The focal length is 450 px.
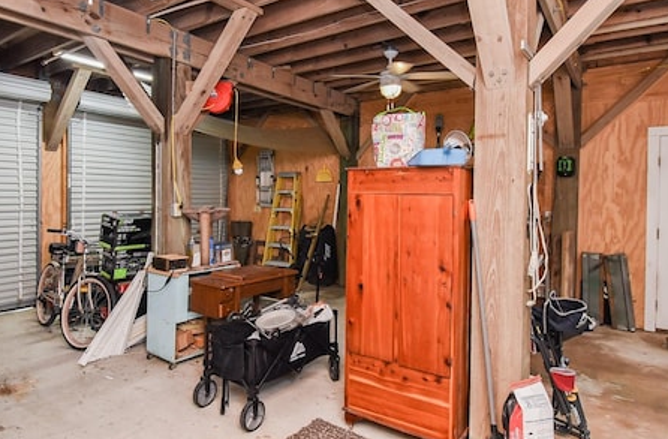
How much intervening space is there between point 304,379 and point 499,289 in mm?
1664

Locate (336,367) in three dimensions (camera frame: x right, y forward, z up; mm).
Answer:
(6, 3339, -1088)

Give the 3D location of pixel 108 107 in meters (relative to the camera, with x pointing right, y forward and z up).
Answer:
(-2.79, 5.36, 1.39)

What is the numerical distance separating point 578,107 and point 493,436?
406 centimetres

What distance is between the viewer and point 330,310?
326 cm

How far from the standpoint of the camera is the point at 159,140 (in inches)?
148

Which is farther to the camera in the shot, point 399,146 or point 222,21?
point 222,21

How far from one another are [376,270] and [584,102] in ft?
13.0

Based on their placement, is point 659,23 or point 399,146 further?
point 659,23

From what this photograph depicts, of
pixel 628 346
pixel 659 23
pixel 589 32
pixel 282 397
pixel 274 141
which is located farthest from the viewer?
pixel 274 141

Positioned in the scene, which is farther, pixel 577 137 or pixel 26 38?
pixel 577 137

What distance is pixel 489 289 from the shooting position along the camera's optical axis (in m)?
2.37

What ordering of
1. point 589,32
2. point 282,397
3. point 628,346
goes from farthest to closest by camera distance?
point 628,346 > point 282,397 > point 589,32

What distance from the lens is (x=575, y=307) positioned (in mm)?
2762

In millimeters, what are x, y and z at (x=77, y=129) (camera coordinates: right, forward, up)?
(-3162, 5315, 1105)

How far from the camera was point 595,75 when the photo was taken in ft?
16.8

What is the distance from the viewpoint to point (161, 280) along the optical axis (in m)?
3.49

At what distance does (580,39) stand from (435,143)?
11.8ft

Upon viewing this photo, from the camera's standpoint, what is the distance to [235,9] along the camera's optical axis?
3.32 metres

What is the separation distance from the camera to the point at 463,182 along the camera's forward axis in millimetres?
2366

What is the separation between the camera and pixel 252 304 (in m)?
3.74

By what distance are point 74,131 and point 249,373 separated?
426cm

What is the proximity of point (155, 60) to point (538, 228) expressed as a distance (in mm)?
3191
